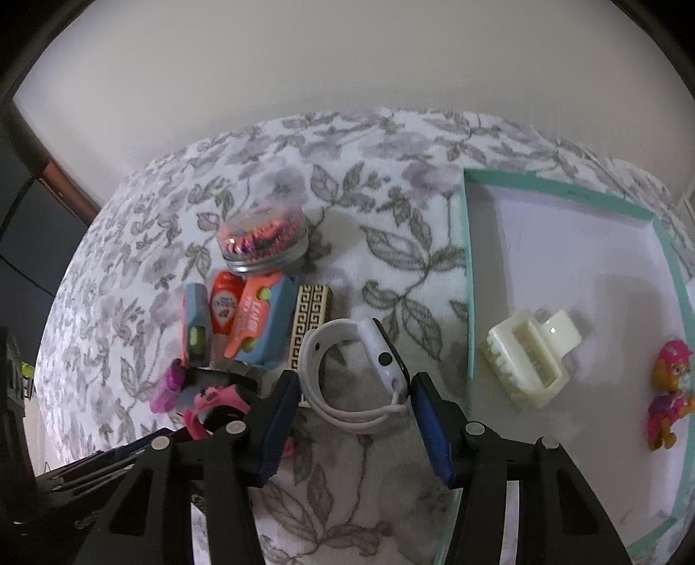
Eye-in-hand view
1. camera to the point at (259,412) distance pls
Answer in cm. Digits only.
8.3
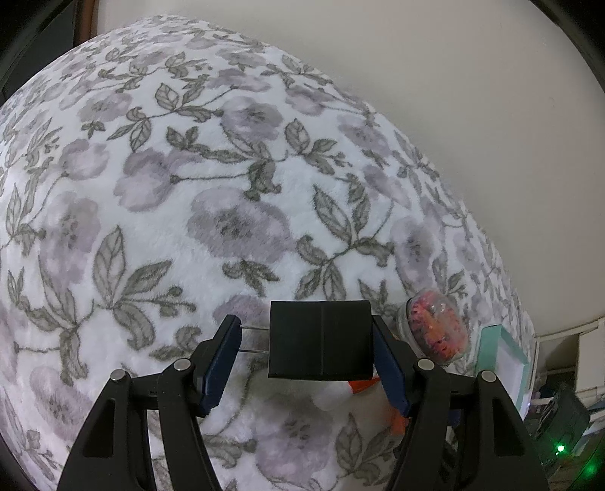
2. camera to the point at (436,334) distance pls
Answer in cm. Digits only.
13.7
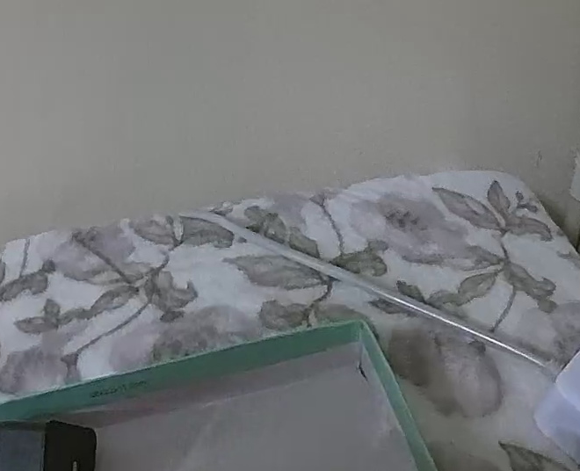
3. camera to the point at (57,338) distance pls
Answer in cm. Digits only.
27.8
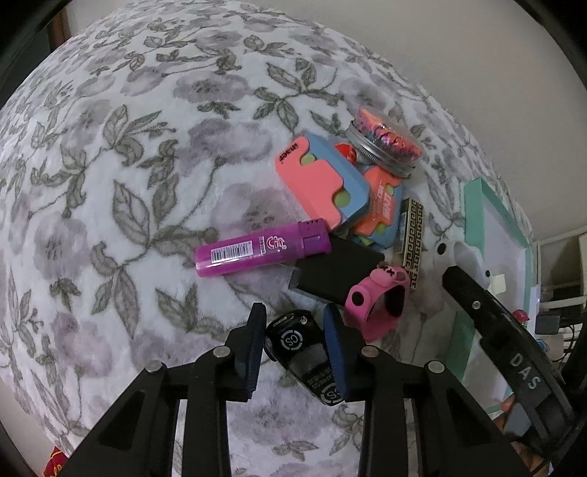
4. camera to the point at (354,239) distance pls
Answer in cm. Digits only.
15.1
